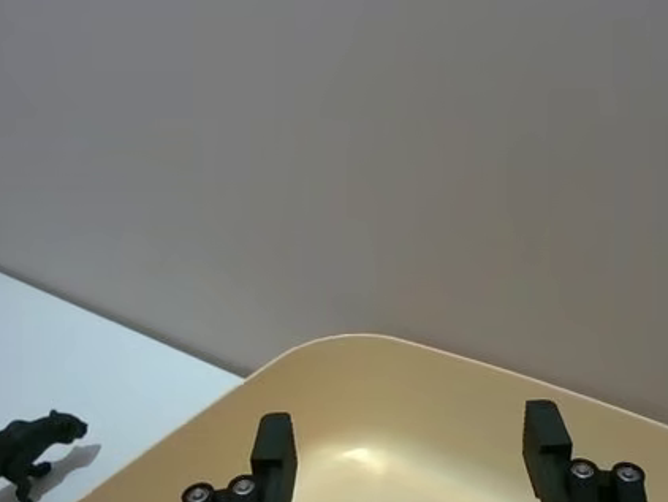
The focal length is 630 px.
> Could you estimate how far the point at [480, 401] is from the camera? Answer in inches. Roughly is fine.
12 in
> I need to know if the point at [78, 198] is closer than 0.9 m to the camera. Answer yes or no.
yes
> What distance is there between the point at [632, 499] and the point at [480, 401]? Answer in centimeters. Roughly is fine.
18 cm
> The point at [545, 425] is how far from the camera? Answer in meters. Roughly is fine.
0.16 m
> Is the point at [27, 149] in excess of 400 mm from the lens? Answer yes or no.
yes
